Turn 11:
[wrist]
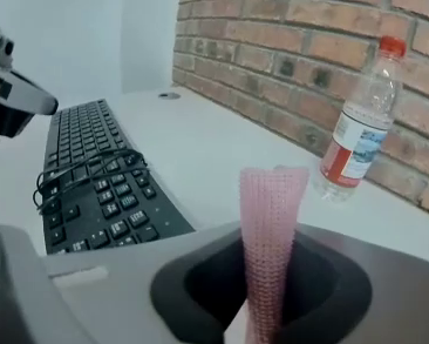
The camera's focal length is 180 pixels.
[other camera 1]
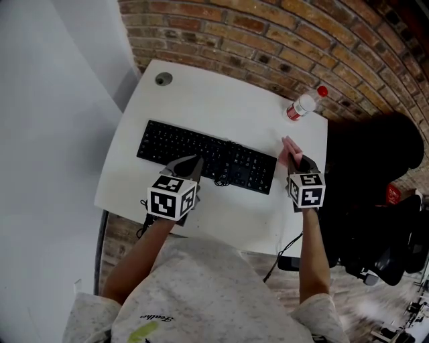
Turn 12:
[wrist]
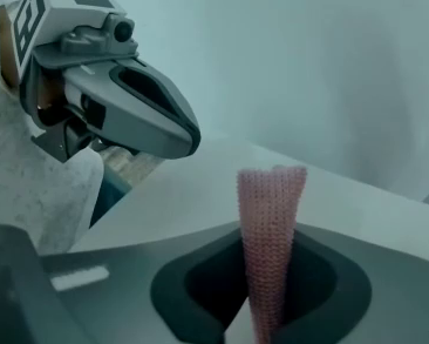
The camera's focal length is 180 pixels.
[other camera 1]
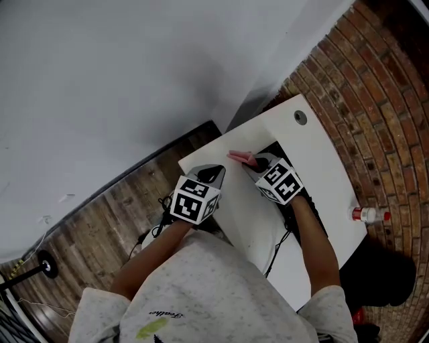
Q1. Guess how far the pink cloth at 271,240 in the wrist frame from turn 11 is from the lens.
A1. ~77 millimeters

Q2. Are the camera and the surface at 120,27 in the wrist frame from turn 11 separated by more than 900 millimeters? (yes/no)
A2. no

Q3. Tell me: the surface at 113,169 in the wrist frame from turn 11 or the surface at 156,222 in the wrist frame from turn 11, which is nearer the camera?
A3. the surface at 156,222 in the wrist frame from turn 11

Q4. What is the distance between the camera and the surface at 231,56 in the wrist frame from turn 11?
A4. ~395 millimeters

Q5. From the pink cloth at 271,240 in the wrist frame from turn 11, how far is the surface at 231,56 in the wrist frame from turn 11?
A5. ~455 millimeters

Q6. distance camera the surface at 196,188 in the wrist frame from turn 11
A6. ~242 millimeters

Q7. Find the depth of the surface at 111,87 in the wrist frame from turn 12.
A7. ~115 millimeters

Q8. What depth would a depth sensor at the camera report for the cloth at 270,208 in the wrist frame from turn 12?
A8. ~75 millimeters

